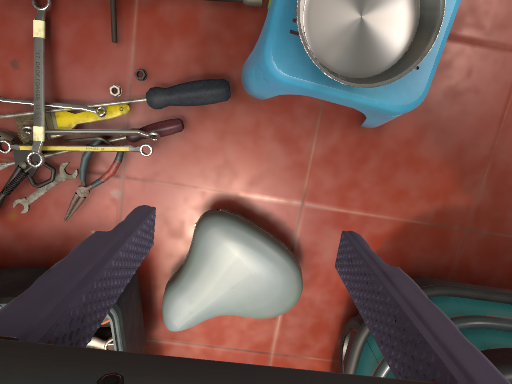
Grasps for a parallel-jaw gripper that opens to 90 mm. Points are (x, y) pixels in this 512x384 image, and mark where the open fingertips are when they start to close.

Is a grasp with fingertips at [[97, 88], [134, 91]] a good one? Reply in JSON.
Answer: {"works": true}

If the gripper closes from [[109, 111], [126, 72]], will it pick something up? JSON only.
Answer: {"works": false, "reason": "blocked"}

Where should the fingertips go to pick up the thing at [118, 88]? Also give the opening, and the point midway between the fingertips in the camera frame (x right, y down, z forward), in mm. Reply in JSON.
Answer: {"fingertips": [[103, 90], [128, 91]], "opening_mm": 39, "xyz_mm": [-216, -156, 539]}

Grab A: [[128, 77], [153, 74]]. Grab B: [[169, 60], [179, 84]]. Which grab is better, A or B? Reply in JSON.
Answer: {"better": "A", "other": "misses"}

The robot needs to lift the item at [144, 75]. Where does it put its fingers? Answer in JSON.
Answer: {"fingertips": [[138, 87], [143, 61]]}

